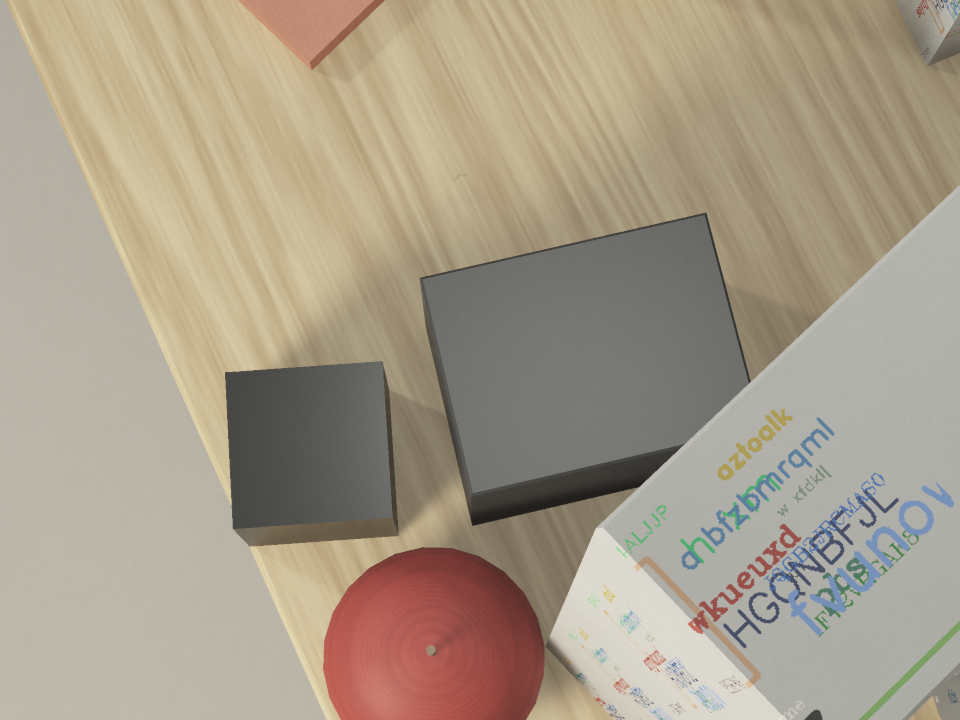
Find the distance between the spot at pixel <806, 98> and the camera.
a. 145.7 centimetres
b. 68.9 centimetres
b
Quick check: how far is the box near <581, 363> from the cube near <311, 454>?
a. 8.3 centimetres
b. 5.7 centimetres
a
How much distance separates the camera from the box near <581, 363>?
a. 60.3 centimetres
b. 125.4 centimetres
a
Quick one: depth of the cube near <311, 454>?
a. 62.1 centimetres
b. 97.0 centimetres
a
